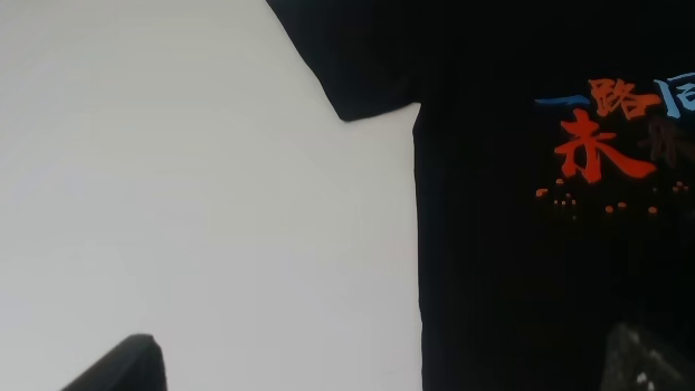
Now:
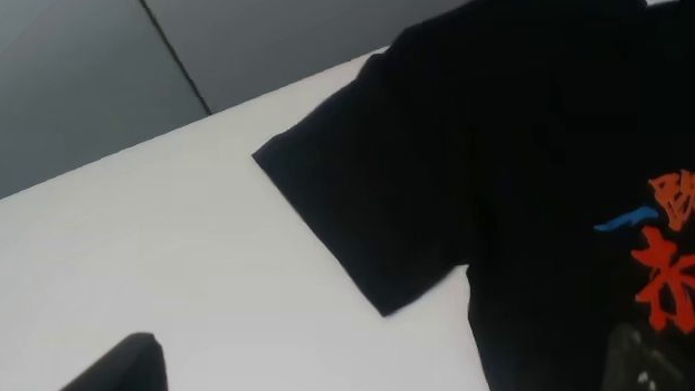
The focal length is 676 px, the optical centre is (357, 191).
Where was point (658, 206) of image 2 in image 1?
[592, 97]
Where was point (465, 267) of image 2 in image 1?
[417, 105]
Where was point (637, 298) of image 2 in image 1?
[556, 150]
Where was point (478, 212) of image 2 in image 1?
[443, 71]
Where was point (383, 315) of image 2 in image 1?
[343, 121]
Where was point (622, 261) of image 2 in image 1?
[551, 127]
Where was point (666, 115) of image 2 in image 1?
[616, 42]
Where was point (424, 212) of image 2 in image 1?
[397, 62]
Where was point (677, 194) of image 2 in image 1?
[609, 93]
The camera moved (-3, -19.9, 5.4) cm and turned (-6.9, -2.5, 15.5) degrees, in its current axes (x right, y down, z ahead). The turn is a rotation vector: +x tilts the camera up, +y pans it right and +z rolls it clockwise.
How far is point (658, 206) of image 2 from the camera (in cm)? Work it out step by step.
Match in image 1: (592, 97)
Lens distortion: small
With the camera's turn undone = (592, 97) rotated by (6.9, 2.5, -15.5) degrees = (586, -56)
Parallax in y = -56 - 206 = -262 px
Pixels from centre = -56 - 191 = -247 px
Depth = (focal length × move down - pixels from centre × move ahead) / parallax = (676 × (-19.9) - (-247) × 5.4) / (-262) = (-13452.4 - (-1333.8)) / (-262) = -12118.6 / (-262) = 46.3 cm
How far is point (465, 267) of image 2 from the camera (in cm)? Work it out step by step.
Match in image 1: (417, 105)
Lens distortion: small
With the camera's turn undone = (417, 105) rotated by (6.9, 2.5, -15.5) degrees = (411, 4)
Parallax in y = 4 - 267 = -263 px
Pixels from centre = 4 - 191 = -187 px
Depth = (focal length × move down - pixels from centre × move ahead) / parallax = (676 × (-19.9) - (-187) × 5.4) / (-263) = (-13452.4 - (-1009.8)) / (-263) = -12442.6 / (-263) = 47.3 cm
